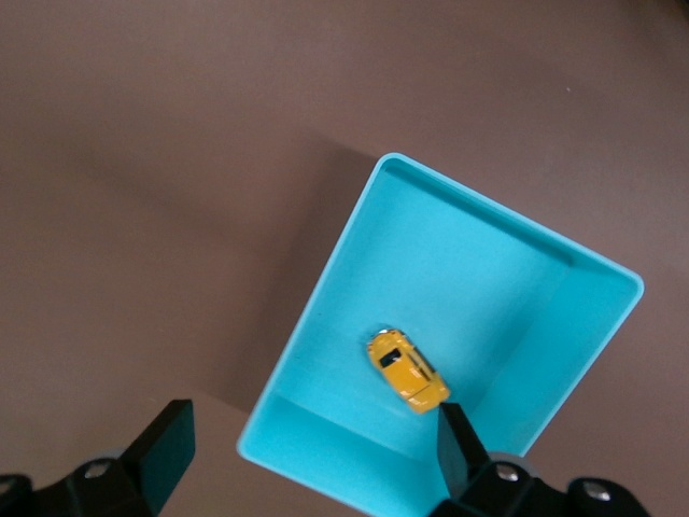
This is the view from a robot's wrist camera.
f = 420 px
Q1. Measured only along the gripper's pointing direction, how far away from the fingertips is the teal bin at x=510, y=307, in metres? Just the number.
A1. 0.281

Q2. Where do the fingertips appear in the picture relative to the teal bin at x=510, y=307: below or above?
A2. below

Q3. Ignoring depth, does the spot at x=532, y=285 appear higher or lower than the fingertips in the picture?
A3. higher

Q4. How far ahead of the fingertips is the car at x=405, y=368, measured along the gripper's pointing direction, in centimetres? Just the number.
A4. 26.5

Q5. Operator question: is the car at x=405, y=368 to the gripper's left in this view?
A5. no

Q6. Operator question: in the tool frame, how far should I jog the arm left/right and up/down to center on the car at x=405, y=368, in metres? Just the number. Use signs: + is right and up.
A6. (0.075, -0.086)

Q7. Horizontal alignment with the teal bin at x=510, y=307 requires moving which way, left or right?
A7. right

